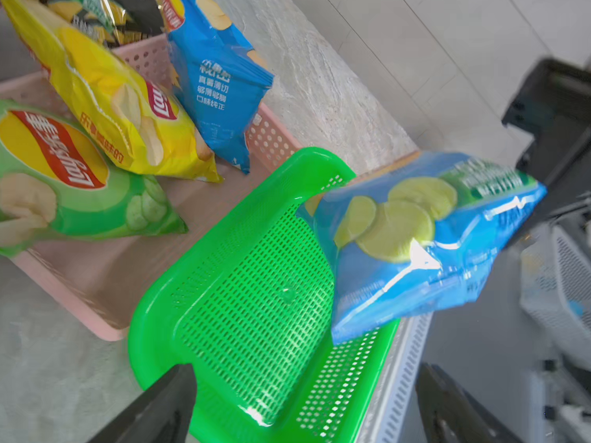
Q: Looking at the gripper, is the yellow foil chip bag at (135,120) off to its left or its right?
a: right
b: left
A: b
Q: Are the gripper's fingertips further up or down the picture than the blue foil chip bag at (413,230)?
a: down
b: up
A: a
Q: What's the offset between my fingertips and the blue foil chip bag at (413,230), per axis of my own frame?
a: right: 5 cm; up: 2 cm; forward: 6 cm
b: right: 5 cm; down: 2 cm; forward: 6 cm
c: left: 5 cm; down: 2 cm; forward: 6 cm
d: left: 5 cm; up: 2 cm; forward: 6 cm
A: a
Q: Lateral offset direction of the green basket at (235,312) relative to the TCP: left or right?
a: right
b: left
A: b
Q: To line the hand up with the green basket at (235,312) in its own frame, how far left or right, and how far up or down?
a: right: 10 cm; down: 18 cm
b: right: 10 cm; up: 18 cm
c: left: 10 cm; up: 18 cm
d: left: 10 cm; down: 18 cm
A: d
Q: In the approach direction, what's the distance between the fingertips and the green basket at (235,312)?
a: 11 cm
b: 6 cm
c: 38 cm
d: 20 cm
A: d
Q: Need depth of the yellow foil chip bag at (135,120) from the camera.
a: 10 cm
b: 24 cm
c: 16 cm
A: b
